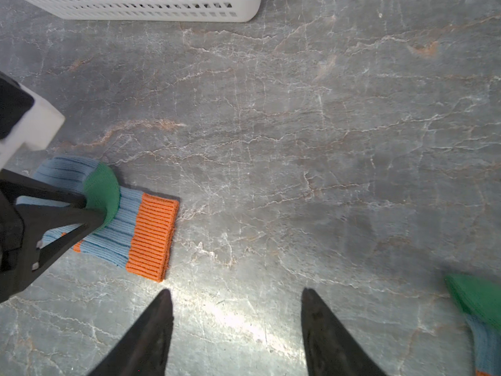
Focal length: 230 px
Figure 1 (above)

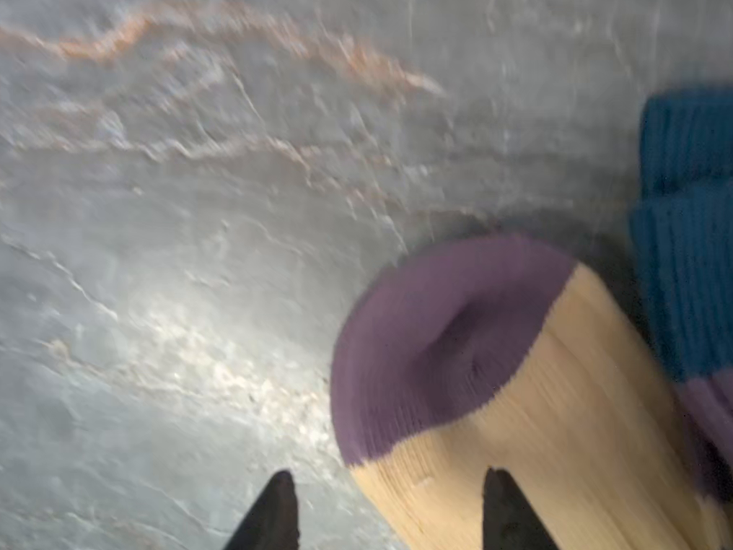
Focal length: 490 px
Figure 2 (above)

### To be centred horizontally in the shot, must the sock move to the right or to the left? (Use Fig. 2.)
left

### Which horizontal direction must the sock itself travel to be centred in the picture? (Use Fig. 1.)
left

